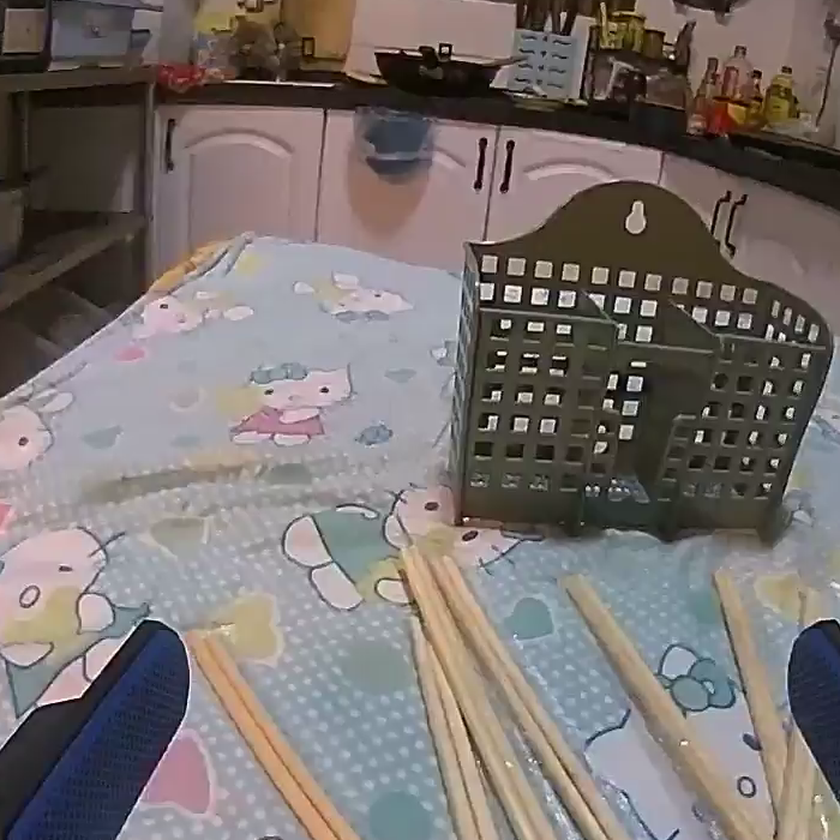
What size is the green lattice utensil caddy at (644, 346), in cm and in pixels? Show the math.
Actual size ≈ 17.6 cm
Opposite edges: (631, 527), (656, 186)
Apparent size = √((656 - 631)² + (527 - 186)²) = 342 px
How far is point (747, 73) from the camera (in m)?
1.807
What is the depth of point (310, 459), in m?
0.376
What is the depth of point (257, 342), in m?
0.525
